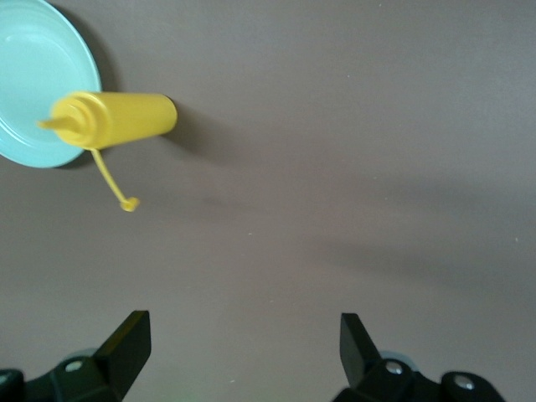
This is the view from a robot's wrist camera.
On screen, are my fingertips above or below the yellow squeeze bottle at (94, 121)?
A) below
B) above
A) below

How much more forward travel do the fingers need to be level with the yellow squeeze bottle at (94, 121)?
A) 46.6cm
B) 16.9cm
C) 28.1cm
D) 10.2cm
D) 10.2cm

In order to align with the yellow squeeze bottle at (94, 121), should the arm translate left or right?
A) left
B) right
A) left

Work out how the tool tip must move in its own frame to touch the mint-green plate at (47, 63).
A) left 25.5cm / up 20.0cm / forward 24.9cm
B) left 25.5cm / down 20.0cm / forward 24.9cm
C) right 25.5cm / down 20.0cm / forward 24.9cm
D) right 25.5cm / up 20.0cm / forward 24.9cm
A) left 25.5cm / up 20.0cm / forward 24.9cm

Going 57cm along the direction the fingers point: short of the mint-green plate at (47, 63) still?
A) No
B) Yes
A) No

